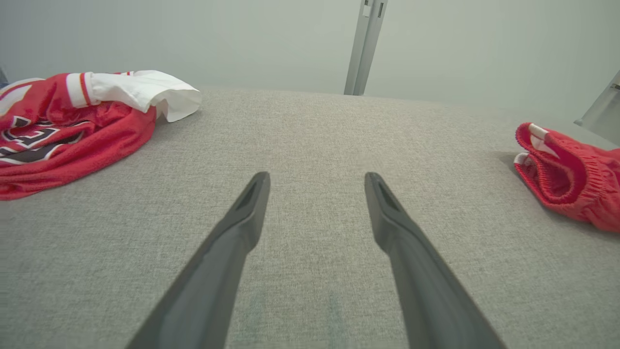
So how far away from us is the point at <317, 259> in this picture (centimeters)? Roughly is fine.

The point at <317, 259> sits about 16 cm away.

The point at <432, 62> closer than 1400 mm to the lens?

Yep

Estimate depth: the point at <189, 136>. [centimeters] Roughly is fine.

The camera is 25 cm from the point at <189, 136>.

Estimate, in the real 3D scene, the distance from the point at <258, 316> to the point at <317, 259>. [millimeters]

I get 51 mm.

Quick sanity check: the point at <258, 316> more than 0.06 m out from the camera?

Yep

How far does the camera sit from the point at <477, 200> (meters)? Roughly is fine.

I'd estimate 0.22 m.

